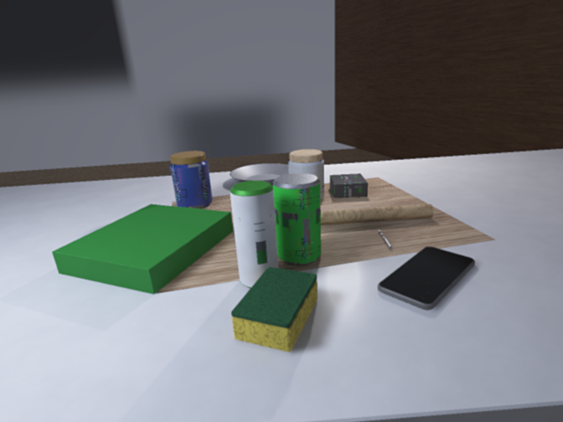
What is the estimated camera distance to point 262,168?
1.024 metres

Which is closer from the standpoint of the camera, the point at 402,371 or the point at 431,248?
the point at 402,371

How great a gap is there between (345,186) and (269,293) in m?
0.441

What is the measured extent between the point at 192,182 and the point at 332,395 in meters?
0.539

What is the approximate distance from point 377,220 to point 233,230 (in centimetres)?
25.9

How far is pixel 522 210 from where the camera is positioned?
67.6cm

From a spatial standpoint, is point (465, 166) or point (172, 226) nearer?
point (172, 226)

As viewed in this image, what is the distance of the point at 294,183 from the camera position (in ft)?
1.592

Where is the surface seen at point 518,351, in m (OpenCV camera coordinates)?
(0.226, 0.134, 0.348)

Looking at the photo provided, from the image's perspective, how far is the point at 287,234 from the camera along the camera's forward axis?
19.94 inches

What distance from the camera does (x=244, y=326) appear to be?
0.368m

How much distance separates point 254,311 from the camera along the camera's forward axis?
0.368 meters

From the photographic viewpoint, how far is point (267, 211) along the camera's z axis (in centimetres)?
43.7

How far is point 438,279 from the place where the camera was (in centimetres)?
45.8

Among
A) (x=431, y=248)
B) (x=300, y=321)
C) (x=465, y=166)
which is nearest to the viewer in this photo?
(x=300, y=321)

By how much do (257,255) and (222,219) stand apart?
184mm

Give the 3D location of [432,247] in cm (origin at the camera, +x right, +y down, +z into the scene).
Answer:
(22.3, 5.4, 53.9)
